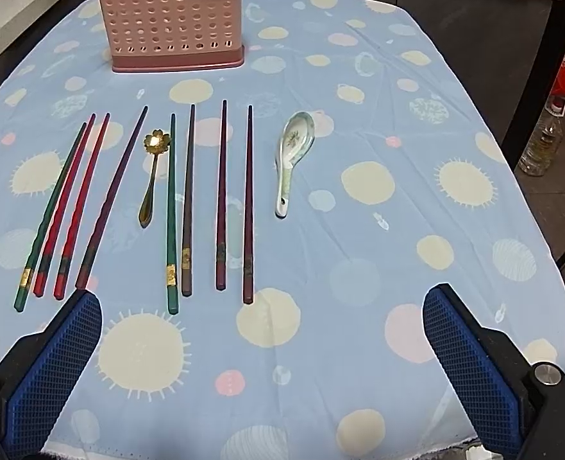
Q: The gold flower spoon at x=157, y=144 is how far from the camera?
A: around 38.0cm
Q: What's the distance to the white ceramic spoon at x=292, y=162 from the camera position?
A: around 38.1cm
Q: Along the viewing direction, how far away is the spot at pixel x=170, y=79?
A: around 46.9cm
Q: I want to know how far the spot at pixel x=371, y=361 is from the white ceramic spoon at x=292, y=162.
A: around 20.3cm
